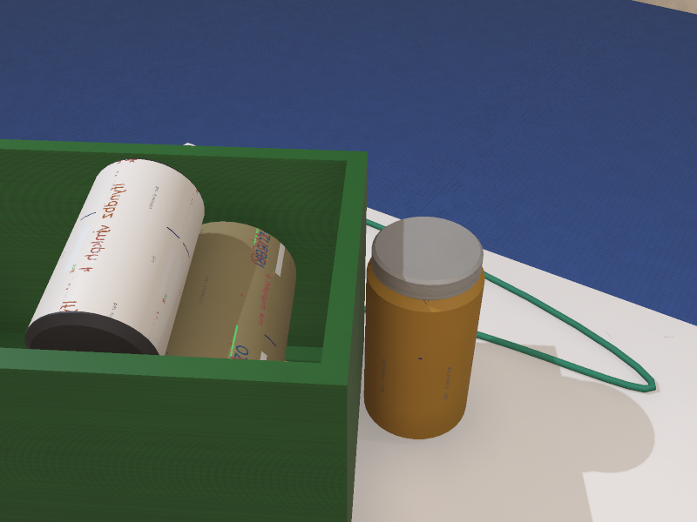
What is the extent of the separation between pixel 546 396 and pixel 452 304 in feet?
0.505

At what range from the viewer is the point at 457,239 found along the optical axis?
0.449m

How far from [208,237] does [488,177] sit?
181.3cm

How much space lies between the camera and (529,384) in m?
0.546

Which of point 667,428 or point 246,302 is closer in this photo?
point 246,302

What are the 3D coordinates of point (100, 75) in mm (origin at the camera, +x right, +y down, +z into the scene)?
(-916, -687, 2743)

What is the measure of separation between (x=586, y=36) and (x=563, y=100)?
2.029 feet

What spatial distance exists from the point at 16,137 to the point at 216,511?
228.7 centimetres

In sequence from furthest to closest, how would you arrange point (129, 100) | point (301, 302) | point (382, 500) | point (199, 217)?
point (129, 100), point (301, 302), point (382, 500), point (199, 217)

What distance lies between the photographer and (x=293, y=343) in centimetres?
57.1

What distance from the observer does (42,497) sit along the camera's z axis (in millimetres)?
389

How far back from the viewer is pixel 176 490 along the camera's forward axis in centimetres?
37.7

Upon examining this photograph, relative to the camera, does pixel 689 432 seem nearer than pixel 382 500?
No

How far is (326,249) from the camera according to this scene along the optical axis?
512mm

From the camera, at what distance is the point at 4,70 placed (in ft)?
9.116

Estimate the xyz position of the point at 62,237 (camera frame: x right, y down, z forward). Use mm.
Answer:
(-201, -16, 521)

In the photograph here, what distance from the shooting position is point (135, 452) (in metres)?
0.360

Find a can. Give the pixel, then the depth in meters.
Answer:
[122, 264], 0.366 meters
